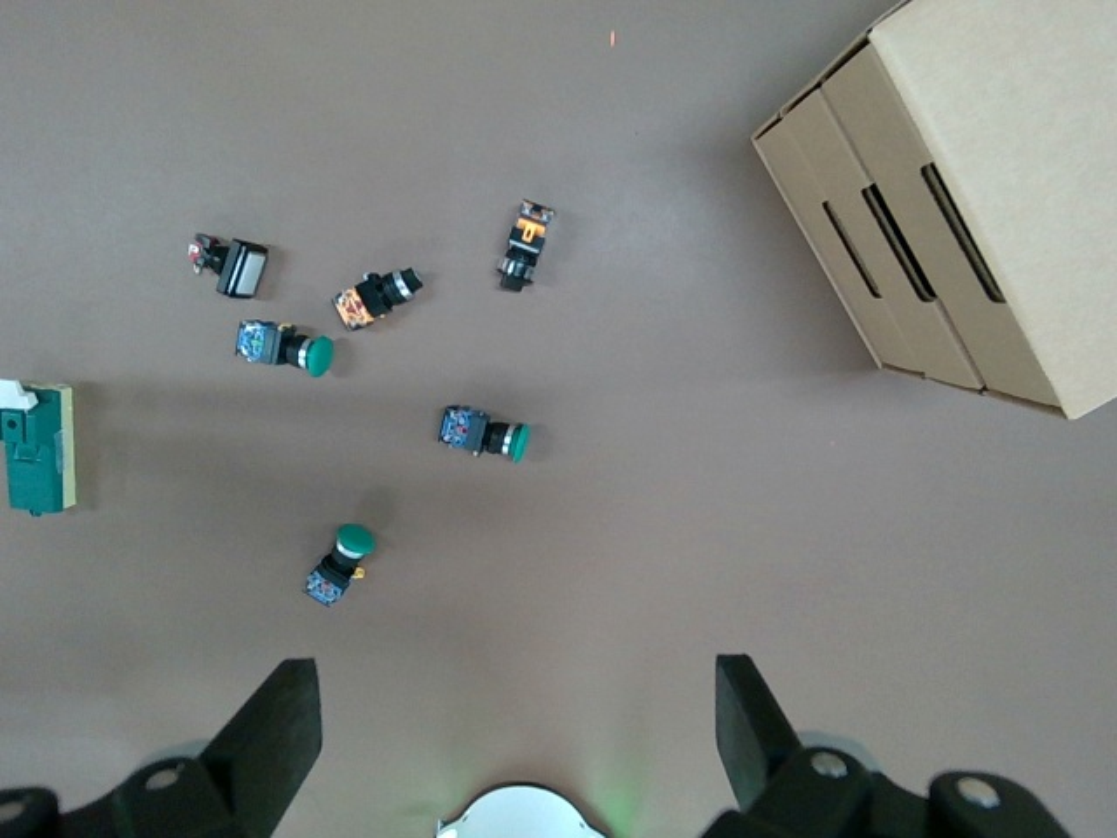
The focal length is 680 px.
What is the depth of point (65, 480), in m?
0.651
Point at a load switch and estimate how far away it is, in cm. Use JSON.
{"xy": [34, 451], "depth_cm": 62.2}
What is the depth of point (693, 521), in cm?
65.8
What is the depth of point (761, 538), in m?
0.660
